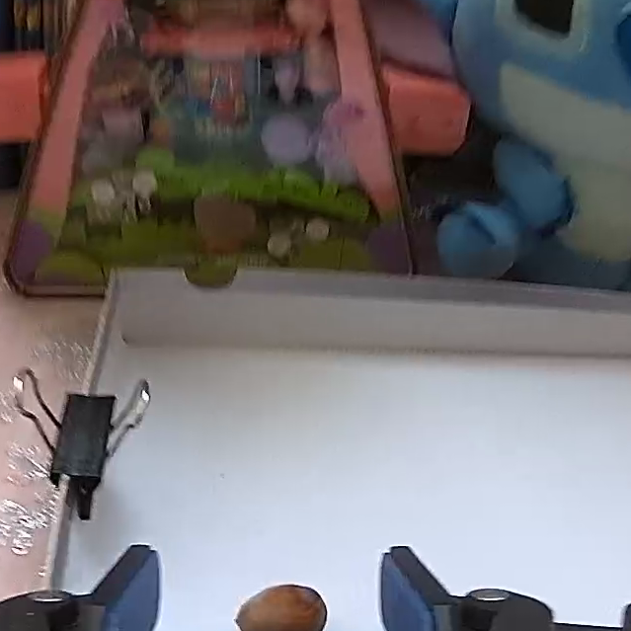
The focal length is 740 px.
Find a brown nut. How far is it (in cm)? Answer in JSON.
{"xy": [287, 615], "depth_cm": 18.7}
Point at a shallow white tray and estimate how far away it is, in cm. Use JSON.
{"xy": [589, 454], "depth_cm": 26.5}
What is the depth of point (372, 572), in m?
0.220
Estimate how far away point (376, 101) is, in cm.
28.2
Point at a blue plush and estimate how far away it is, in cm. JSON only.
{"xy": [584, 32], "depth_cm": 26.5}
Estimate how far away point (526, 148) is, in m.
0.319
